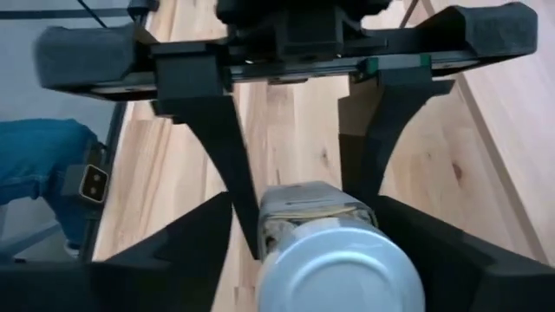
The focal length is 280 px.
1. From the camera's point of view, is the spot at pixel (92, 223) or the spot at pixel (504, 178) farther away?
The spot at pixel (92, 223), it's more distant.
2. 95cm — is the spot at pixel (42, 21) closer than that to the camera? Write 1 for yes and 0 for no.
0
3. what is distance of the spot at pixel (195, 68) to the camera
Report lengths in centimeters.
I'd estimate 9.8cm.
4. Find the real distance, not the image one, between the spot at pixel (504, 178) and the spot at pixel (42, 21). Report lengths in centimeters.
approx 216.7cm
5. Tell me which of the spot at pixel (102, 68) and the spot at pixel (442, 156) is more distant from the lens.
The spot at pixel (442, 156) is more distant.
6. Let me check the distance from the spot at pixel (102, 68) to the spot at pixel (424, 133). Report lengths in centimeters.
It's about 43.5cm.
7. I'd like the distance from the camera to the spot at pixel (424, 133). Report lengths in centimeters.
About 42.5cm from the camera.
